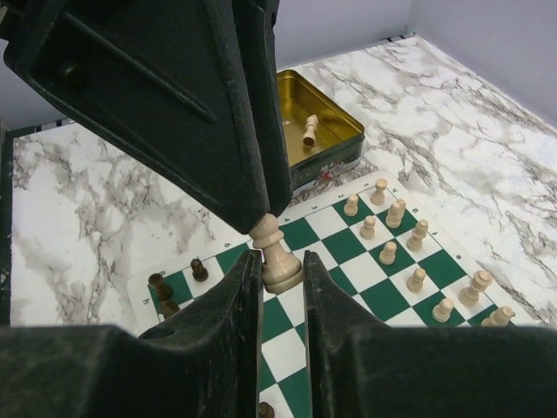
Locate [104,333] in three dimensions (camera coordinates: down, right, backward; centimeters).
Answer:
(1.1, -1.6, -3.5)

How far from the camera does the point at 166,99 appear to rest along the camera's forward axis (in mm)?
116

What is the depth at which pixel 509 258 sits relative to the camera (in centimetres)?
39.4

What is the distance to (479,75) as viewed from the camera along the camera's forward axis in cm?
62.9

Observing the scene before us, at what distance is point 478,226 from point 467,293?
0.10m

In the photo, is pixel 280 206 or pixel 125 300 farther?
pixel 125 300

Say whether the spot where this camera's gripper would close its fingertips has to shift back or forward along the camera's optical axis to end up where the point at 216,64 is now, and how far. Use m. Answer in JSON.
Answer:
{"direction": "back", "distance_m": 0.038}

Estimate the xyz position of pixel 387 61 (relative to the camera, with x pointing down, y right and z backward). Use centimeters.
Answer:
(-25.8, 19.2, -65.2)

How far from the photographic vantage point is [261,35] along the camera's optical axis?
0.14 m

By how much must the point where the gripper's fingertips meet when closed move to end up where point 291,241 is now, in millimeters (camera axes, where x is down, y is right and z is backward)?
(16, 12, -270)

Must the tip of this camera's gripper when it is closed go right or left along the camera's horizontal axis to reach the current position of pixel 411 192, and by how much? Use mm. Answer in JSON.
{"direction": "right", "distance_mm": 162}

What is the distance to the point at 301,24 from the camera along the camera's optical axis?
2.178 ft

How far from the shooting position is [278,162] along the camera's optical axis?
152 mm

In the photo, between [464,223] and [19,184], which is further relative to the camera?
[19,184]

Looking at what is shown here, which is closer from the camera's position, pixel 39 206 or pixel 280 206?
pixel 280 206

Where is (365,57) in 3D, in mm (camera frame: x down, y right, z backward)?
(-269, 155, -662)

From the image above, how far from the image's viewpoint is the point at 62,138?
0.55 meters

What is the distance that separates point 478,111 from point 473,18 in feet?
0.58

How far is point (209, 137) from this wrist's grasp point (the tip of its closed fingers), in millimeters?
58

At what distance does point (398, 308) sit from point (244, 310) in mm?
309

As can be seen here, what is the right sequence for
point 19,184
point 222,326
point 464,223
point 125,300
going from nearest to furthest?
point 222,326
point 125,300
point 464,223
point 19,184

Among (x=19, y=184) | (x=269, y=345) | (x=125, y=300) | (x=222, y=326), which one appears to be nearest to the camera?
(x=222, y=326)

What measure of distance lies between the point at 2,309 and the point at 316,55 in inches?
24.52

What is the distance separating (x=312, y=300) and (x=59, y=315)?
37.3 cm

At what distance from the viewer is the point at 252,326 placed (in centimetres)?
9.6

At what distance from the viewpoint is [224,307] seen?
0.09m

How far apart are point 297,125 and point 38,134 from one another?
0.38 m
